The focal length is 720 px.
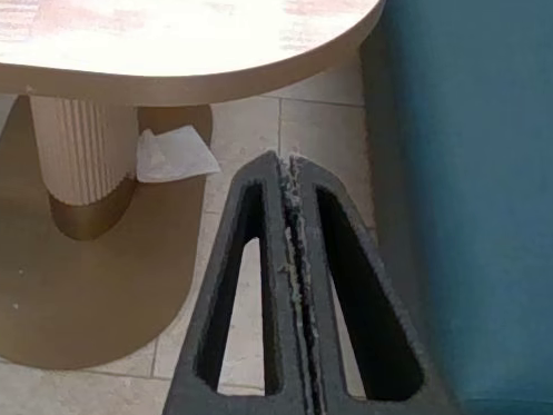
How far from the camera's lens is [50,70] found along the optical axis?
349mm

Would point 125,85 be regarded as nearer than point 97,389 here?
Yes

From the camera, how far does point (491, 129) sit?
0.801 m

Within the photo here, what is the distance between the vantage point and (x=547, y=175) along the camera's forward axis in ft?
2.501

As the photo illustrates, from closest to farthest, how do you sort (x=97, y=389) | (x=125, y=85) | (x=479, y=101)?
(x=125, y=85), (x=479, y=101), (x=97, y=389)

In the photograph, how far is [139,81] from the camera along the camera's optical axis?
354 millimetres

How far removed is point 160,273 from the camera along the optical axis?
1.121 metres

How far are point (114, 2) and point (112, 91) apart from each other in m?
0.062

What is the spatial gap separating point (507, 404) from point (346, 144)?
2.747 feet

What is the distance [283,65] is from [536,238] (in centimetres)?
42.1

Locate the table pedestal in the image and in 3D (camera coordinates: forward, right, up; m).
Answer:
(81, 164), at (1.028, -0.285, 0.064)

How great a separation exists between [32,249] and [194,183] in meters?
0.299

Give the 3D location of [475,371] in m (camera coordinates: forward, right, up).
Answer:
(0.626, 0.167, -0.139)

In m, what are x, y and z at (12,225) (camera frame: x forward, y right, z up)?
(1.148, -0.434, -0.028)

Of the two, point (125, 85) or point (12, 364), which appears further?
point (12, 364)

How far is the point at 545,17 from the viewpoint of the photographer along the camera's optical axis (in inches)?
37.59

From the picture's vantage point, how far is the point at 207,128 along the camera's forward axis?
1.342 metres

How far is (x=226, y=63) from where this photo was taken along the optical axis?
0.364 m
